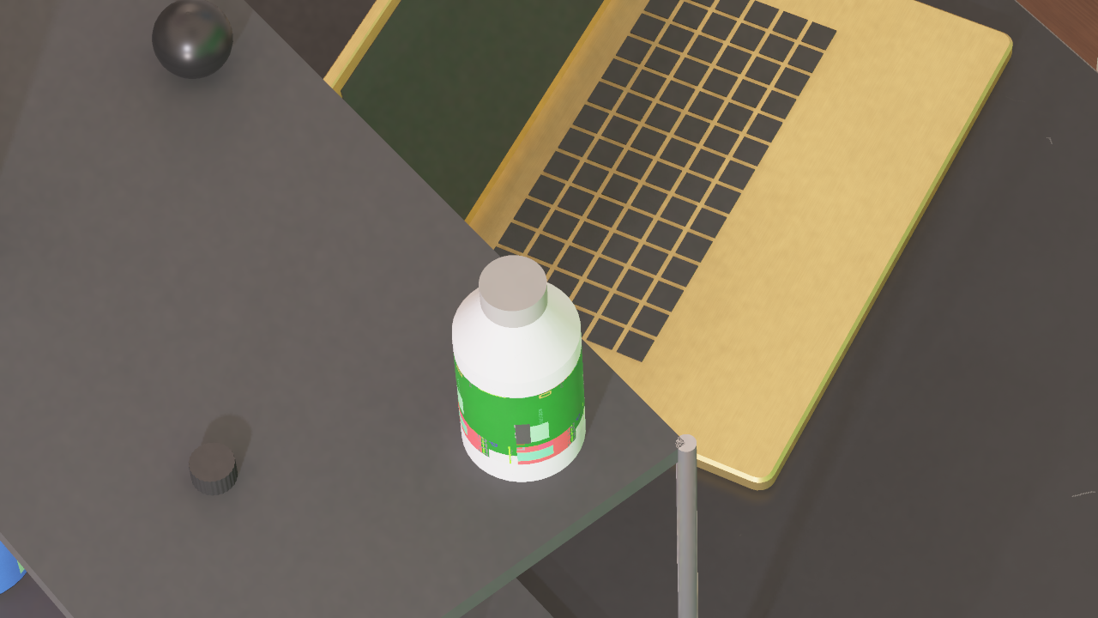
Determine the distance from the laptop seen at column 688, row 175 to the ball seen at column 192, row 39. Give it in feet. Return JSON. Answer: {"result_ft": 1.5}
Is it the ball seen at column 192, row 39 or the laptop seen at column 688, row 175 that's closer to the camera? Return JSON. Answer: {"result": "ball"}
How far is the bottle seen at column 519, row 372 from me, looking through this camera? Give it in feet. Return JSON. Answer: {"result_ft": 5.7}
Taking depth into account, what's the distance between the point at column 531, row 225 and the bottle seen at column 519, row 372? Give it in feet. Return JSON. Answer: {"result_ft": 1.8}
For this image, determine the depth of the point at column 618, row 55. Give it in feet. Return JSON. Answer: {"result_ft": 7.7}
